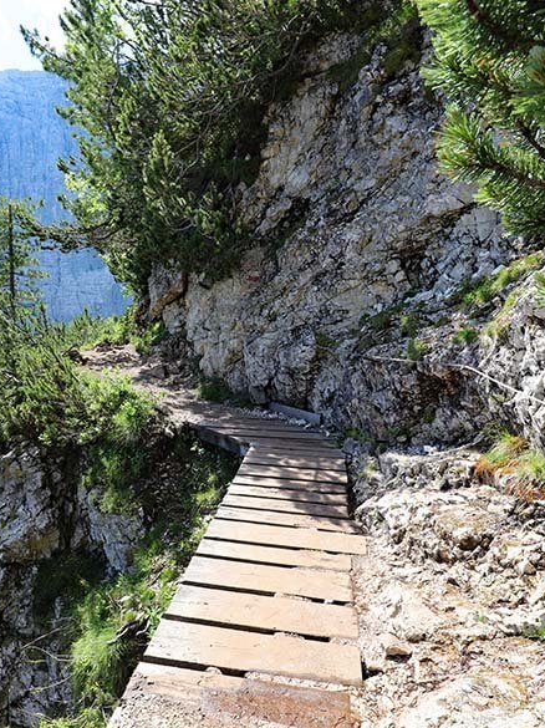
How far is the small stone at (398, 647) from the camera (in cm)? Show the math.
Opposite edges: (383, 649), (412, 649)
Actual size ≈ 20.1 cm
Size in the image = 412 − 383 = 29 px
Focal length ≈ 450 px
Distance from the camera = focal length × actual size ÷ size in the image = 450 × 20.1 ÷ 29 = 311.9 cm
